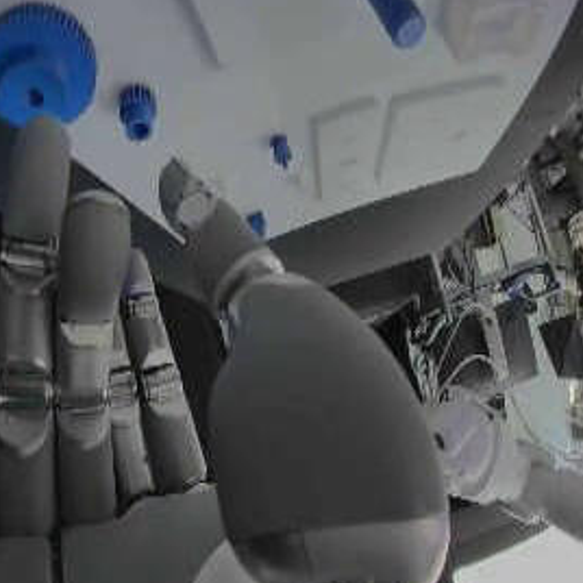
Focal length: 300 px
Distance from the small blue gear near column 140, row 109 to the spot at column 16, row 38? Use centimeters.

6.9 cm

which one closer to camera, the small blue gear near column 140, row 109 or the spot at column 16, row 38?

the spot at column 16, row 38

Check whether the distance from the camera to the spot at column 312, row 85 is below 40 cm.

yep

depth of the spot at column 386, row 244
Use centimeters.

55.1 cm

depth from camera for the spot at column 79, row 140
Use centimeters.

14.2 cm

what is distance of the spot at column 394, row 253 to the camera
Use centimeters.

62.2 cm

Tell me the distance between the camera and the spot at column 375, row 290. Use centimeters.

144.5 cm

